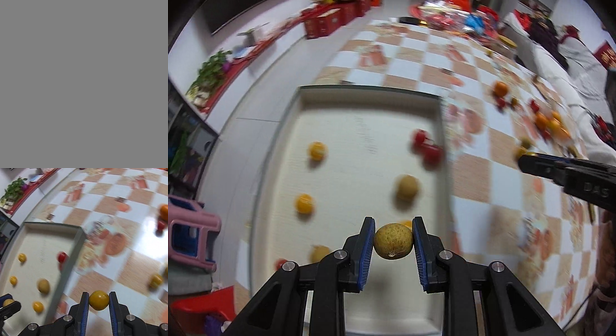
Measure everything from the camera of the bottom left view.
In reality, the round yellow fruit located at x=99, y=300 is 0.021 m wide.
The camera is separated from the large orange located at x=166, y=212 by 0.189 m.
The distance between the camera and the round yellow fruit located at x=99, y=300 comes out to 0.114 m.
